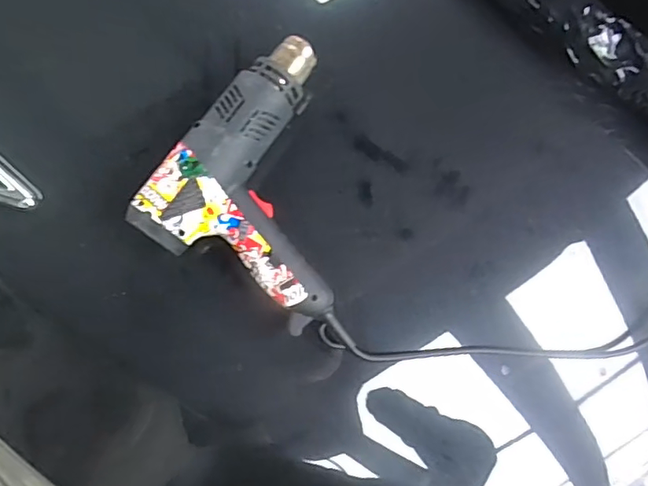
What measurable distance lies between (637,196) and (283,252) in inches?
39.18

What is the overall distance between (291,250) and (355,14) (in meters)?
0.251

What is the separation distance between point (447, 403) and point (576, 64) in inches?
44.20

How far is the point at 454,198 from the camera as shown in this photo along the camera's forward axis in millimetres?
507

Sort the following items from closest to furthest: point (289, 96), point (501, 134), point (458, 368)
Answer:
1. point (289, 96)
2. point (501, 134)
3. point (458, 368)

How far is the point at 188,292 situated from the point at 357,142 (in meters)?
0.213

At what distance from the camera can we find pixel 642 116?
0.515 meters

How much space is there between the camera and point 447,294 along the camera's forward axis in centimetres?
50.1

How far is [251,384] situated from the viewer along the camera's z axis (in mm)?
493

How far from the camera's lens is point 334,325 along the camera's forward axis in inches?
18.43

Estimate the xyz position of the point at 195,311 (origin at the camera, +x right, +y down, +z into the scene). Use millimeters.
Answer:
(-119, 63, 492)

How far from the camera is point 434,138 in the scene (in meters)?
0.514

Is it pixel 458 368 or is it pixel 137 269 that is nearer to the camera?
pixel 137 269

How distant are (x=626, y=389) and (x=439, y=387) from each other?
452 mm

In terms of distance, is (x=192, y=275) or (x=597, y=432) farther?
(x=597, y=432)

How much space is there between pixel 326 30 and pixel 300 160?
14.0 cm

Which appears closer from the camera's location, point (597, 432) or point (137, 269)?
point (137, 269)

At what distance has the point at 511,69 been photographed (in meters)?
0.518

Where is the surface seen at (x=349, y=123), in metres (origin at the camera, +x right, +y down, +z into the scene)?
(0.025, -0.117, 0.516)

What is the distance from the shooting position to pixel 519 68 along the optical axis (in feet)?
1.699

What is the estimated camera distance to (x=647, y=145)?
539 mm

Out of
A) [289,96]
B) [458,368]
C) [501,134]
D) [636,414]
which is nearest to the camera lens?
[289,96]

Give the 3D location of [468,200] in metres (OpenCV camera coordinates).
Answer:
(0.138, -0.041, 0.507)
